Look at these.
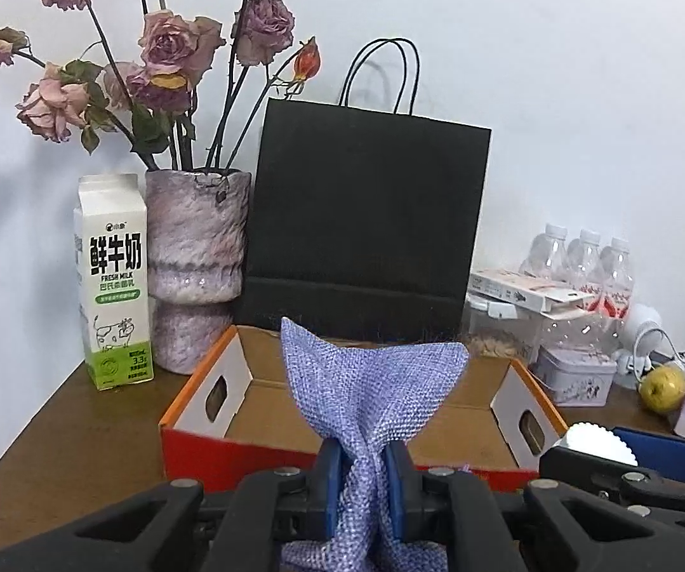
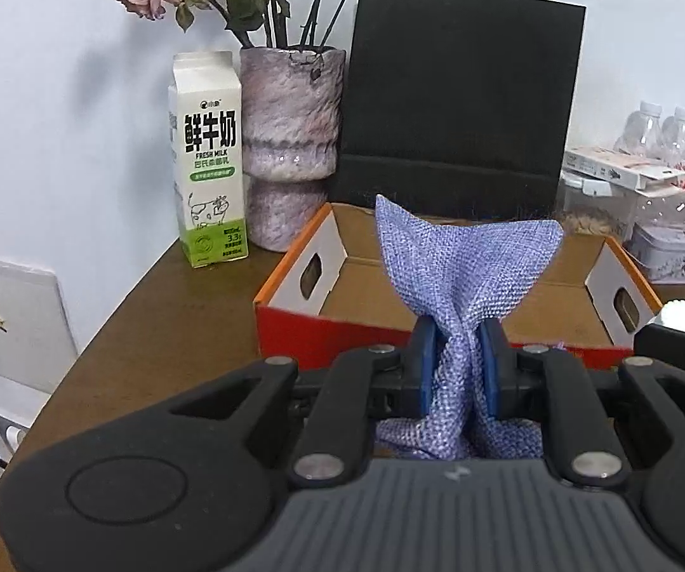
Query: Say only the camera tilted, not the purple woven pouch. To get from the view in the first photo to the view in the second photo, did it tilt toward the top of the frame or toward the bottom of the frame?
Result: toward the bottom of the frame
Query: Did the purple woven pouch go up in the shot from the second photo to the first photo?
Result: no
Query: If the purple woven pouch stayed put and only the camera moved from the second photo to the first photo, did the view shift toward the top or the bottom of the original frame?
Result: the top
